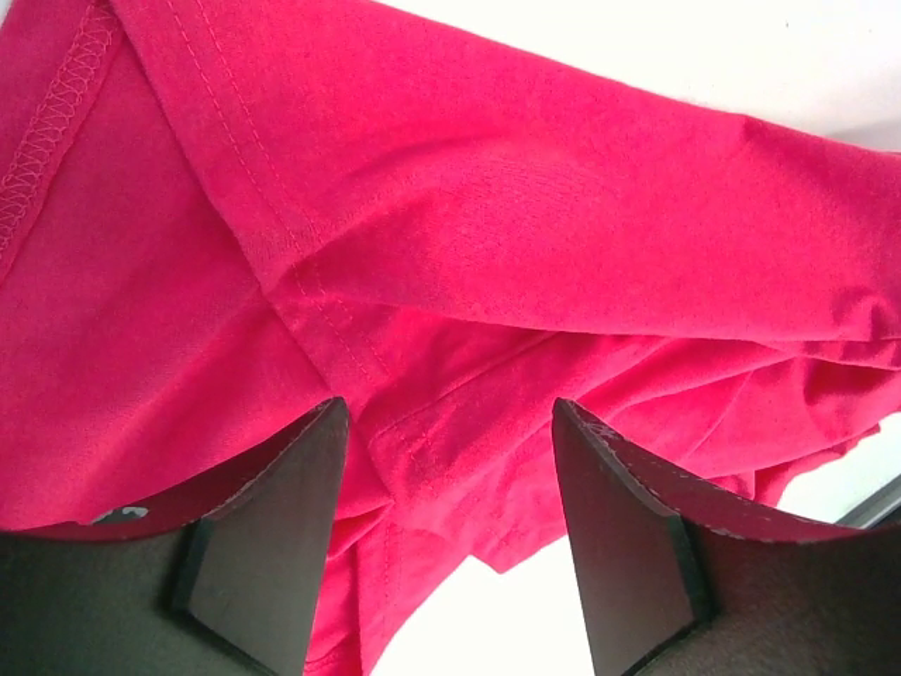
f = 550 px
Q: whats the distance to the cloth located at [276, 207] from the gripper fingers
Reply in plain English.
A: The cloth is located 74 mm from the end effector's fingertips.
